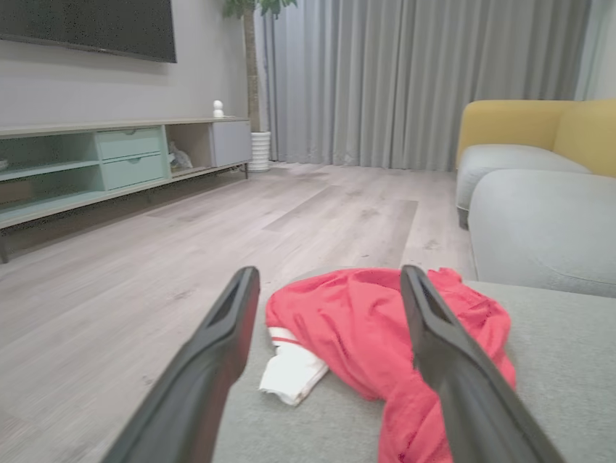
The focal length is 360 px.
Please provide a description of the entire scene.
The scene is a living room with a pale wood-look floor, a long low cabinet beneath a wall-mounted screen on the left, and grey curtains along the far side. A sofa in yellow and grey stands on the right, and a potted plant is placed in the far corner. In the foreground, a crumpled red piece of fabric with a white end lies on a grey surface between two dark gripper fingers.
Between the potted plant located at column 252, row 70 and the TV cabinet located at column 74, row 163, what's closest to the camera? Return JSON.
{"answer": "TV cabinet"}
How far away does the garment located at column 366, row 331 sit from the point where this was shot, in meters? Return JSON.
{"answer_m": 0.28}
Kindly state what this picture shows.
The picture shows a gripper positioned over a crumpled piece of fabric on a grey surface in a living room.
Camera-to-spot at pixel column 532, row 47 range, in meters? Return JSON.
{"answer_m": 3.05}
Determine whether the spot at pixel column 375, row 344 is located at a distance greater than 0.6 metres from the camera. Return JSON.
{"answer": false}
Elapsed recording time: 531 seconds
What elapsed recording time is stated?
The stated elapsed recording time is 531 seconds.
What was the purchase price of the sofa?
The photo cannot tell.
